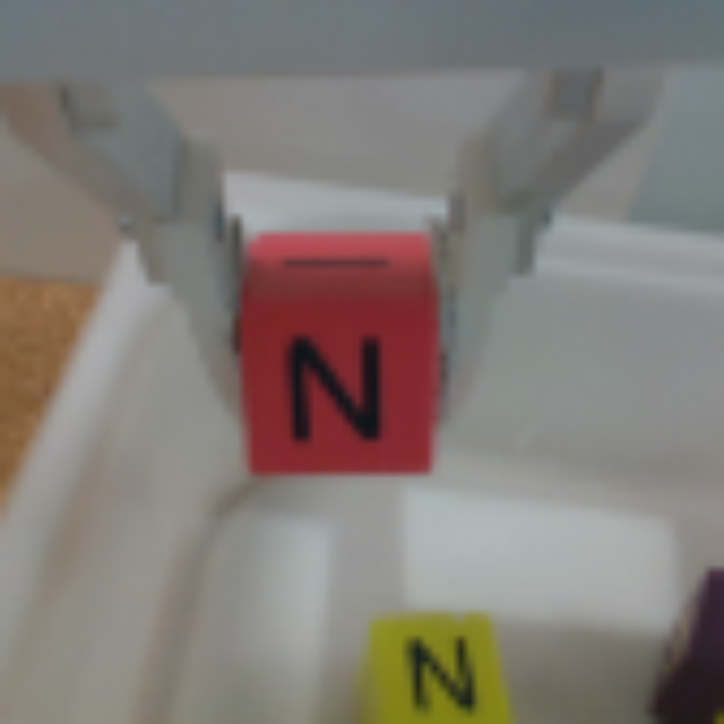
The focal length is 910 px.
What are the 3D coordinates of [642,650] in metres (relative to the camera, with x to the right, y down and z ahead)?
(0.088, 0.094, 0.297)

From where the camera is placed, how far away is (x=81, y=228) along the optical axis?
0.388 meters

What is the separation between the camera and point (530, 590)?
0.309 meters

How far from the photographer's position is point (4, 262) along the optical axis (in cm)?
39.6

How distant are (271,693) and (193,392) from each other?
94 mm

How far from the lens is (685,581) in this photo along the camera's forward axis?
1.046ft

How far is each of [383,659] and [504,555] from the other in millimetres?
83

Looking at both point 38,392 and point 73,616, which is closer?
point 73,616

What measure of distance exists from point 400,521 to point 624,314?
0.346 feet

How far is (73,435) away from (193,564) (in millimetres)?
98

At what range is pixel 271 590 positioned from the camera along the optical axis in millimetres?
297

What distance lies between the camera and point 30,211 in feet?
1.250

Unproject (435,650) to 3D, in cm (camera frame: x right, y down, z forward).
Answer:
(1.8, 7.9, 24.9)

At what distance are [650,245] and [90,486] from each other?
0.194m

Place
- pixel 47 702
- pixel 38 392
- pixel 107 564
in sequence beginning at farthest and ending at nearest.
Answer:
1. pixel 38 392
2. pixel 107 564
3. pixel 47 702

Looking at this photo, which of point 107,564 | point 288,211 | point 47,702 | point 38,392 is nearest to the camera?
point 47,702

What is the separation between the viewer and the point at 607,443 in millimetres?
336

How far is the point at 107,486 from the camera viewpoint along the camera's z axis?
225 mm

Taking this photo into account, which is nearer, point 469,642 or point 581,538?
point 469,642

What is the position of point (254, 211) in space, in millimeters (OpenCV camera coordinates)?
(-38, -50, 295)

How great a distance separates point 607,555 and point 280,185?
17.3 cm

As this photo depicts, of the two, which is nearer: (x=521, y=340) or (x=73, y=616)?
(x=73, y=616)

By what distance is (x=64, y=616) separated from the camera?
0.202 metres
